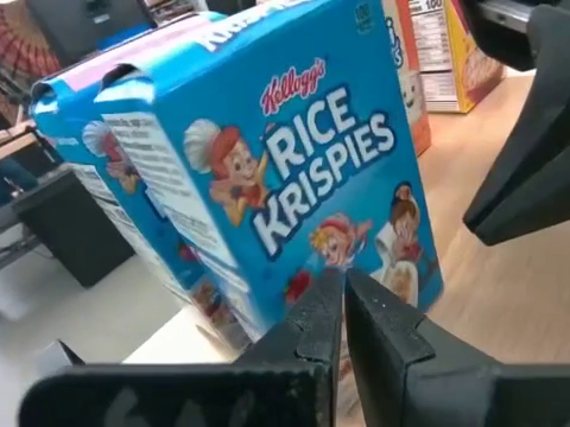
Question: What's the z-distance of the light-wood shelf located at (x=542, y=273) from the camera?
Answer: 147 mm or so.

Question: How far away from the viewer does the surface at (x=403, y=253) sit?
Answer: About 130 mm.

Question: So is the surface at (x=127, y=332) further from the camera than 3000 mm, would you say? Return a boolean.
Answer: false

